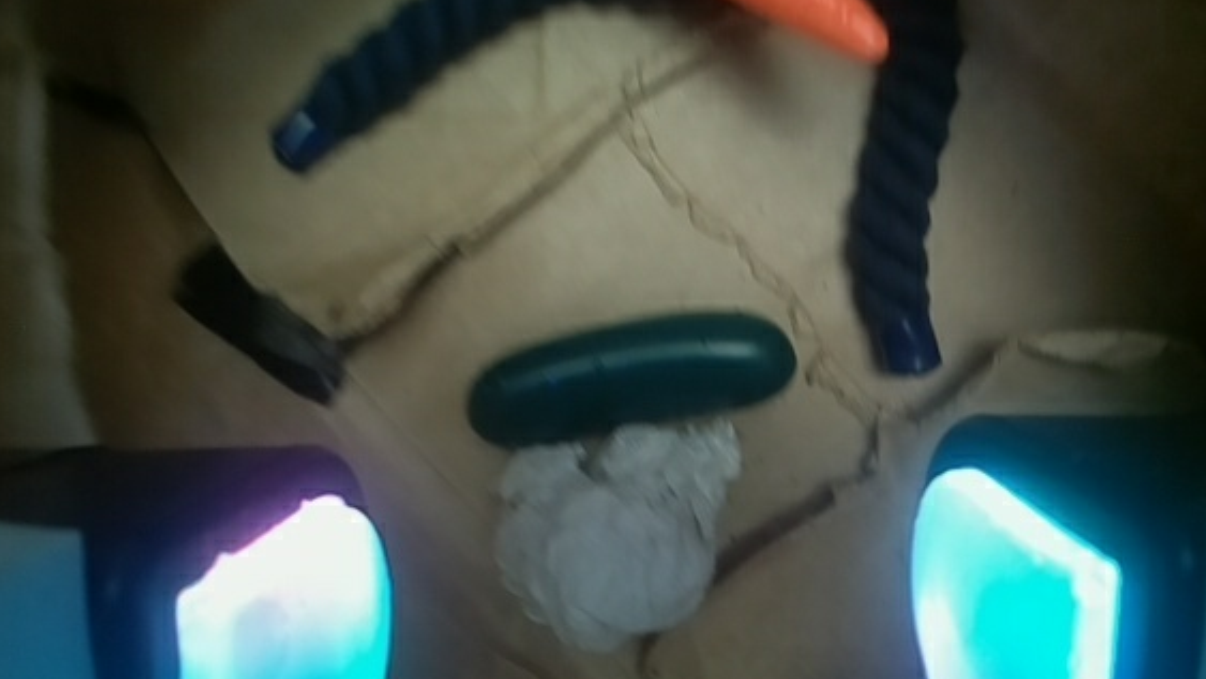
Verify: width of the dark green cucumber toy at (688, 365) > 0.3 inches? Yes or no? Yes.
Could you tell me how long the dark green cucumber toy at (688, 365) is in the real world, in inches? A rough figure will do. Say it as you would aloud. Three inches.
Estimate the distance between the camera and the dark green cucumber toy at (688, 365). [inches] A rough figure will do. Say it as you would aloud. Six inches.
